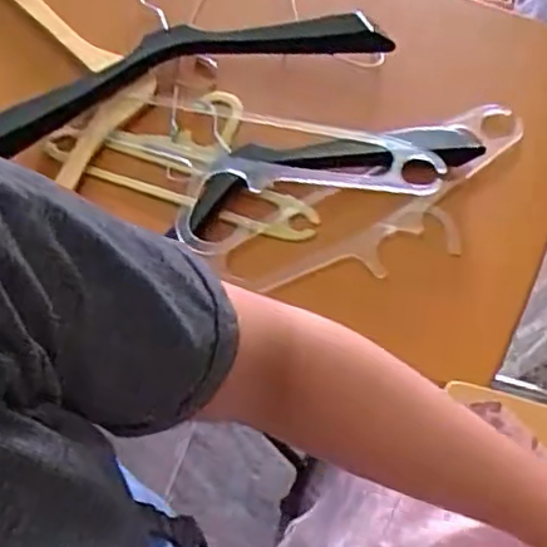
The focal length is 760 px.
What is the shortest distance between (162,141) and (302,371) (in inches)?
16.30

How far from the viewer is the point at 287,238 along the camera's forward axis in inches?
29.06

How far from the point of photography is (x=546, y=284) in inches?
51.41

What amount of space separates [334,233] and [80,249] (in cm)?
47.2

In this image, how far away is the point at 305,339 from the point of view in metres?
0.415

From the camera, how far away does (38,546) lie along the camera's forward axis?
25.5 centimetres

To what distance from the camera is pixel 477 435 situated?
0.406m

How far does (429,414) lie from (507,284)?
322 mm

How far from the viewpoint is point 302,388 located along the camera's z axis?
0.416 meters

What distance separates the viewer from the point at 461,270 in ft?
2.330

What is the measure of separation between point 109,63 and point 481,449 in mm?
592

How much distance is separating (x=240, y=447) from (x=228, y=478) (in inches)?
2.27

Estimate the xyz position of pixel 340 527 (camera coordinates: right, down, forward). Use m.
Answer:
(0.052, 0.196, 0.584)

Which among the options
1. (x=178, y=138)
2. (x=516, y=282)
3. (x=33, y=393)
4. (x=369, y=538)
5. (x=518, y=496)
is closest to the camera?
(x=33, y=393)

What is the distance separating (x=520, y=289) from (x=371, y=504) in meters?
0.254

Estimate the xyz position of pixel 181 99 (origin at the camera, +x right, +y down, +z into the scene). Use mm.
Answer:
(-95, -180, 791)

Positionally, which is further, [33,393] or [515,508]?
[515,508]

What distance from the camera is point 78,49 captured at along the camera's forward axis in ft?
2.730

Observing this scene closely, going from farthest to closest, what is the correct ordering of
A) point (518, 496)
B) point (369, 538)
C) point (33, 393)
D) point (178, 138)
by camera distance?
point (178, 138) > point (369, 538) > point (518, 496) > point (33, 393)

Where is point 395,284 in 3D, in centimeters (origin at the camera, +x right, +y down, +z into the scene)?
(11.5, 1.0, 71.1)

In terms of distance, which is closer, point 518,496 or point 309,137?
point 518,496

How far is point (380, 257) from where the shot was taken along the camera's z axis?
723mm

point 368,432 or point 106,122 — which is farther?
point 106,122
